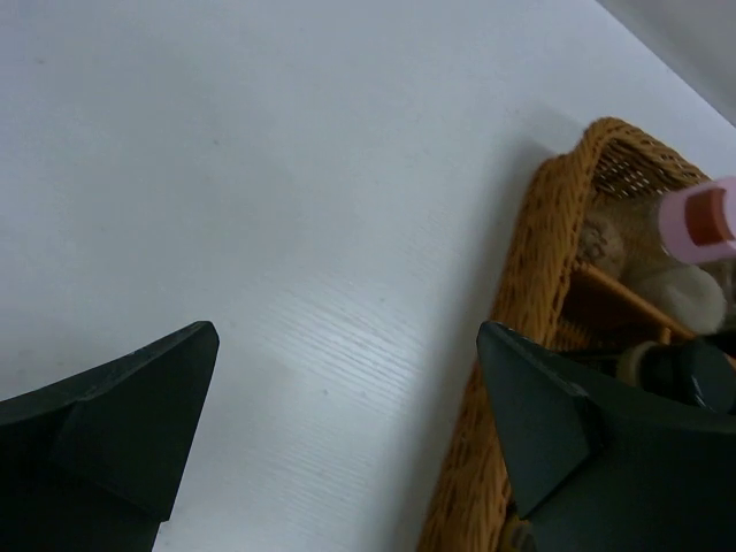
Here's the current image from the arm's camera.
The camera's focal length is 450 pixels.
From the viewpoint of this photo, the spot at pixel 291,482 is 25 centimetres away.
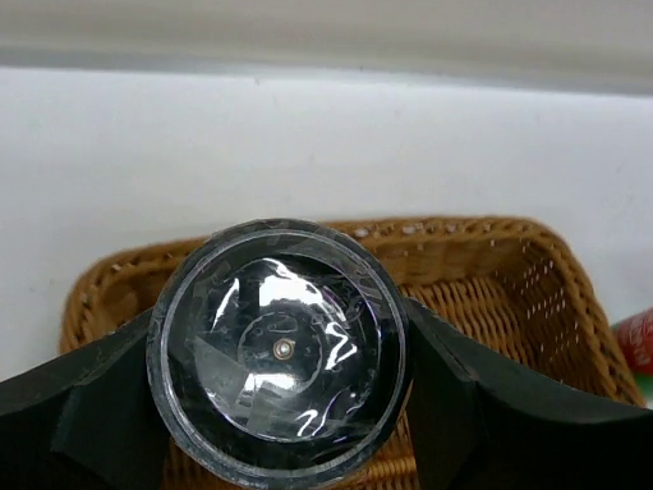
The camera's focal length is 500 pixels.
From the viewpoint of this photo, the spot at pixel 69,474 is 7 centimetres away.
